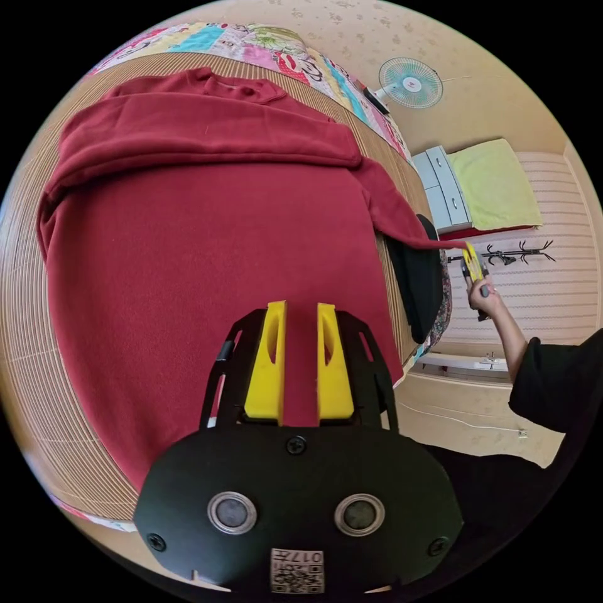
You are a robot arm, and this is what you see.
### Out of the point at (389, 181) and the point at (159, 301), which one is the farther away?
the point at (389, 181)

### depth from camera for the point at (243, 246)
about 14.8 cm

### Any idea how far the point at (243, 246) is from the point at (183, 172)?
about 9.5 cm

### Please identify which of the point at (339, 210) and the point at (416, 180) is nearest the camera.
the point at (339, 210)

### Give the depth of the point at (178, 397) relative to the camera.
about 10.7 cm

### I'm wondering how far the point at (159, 301) is from the point at (389, 181).
about 39.4 cm

